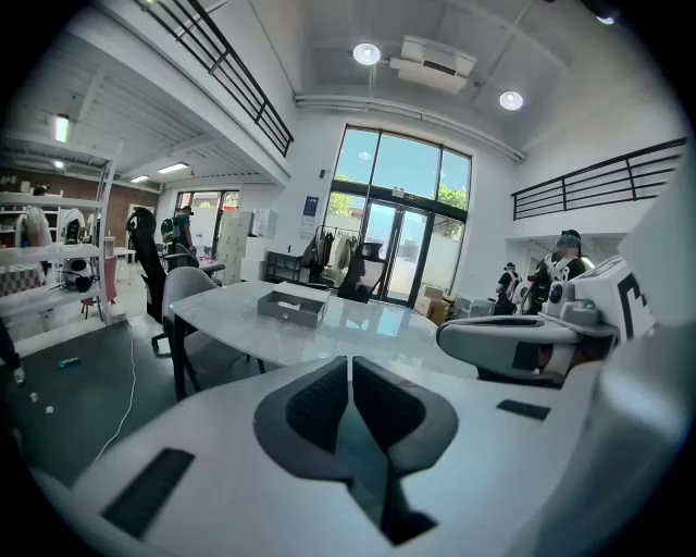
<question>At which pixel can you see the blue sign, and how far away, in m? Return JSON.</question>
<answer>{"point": [311, 207], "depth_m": 3.6}</answer>
